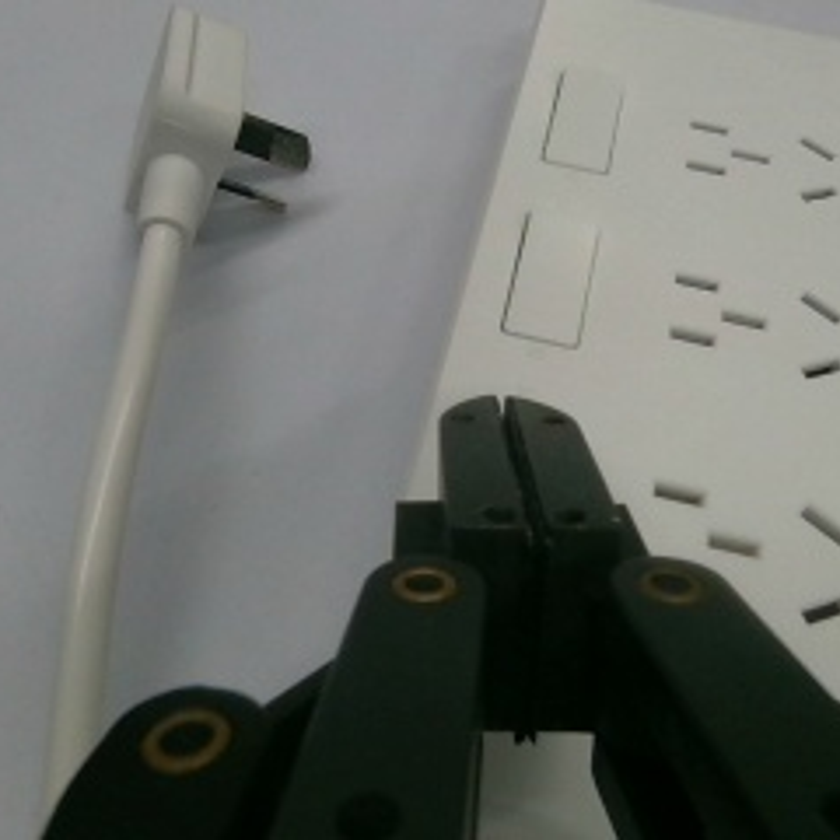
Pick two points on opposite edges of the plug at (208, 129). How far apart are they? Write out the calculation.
Physical span ~ 3.7 cm
Endpoints: (141, 112), (310, 155)
Span in the image = sqrt((310 - 141)**2 + (155 - 112)**2) = 174 px
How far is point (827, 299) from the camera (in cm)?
14.2
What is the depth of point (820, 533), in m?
0.118
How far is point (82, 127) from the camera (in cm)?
18.7
